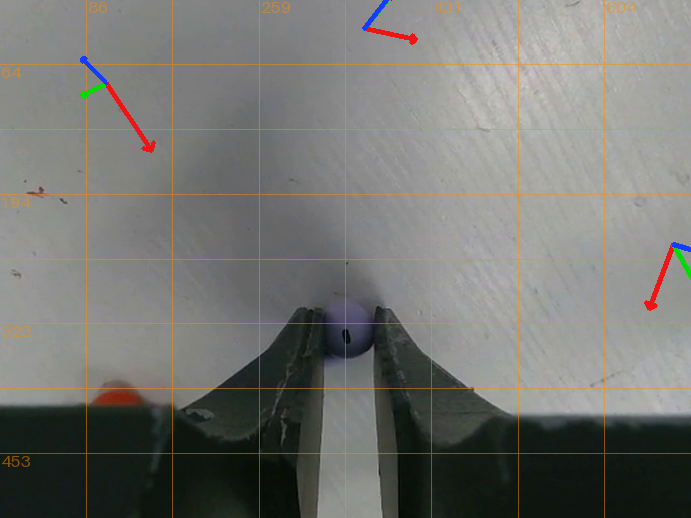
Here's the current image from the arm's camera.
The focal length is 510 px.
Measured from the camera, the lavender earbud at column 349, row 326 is 15 centimetres away.
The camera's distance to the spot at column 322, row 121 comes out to 13 centimetres.
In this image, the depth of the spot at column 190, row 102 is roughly 13 centimetres.
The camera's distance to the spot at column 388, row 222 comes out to 14 centimetres.
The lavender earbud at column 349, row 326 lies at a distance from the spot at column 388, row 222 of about 3 centimetres.
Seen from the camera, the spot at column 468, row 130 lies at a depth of 13 centimetres.
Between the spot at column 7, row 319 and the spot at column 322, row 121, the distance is 12 centimetres.
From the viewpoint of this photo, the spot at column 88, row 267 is 15 centimetres away.
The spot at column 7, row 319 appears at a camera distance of 16 centimetres.
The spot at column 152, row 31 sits 13 centimetres from the camera.
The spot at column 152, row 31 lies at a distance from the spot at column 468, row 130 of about 8 centimetres.
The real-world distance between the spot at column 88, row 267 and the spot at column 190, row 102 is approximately 6 centimetres.
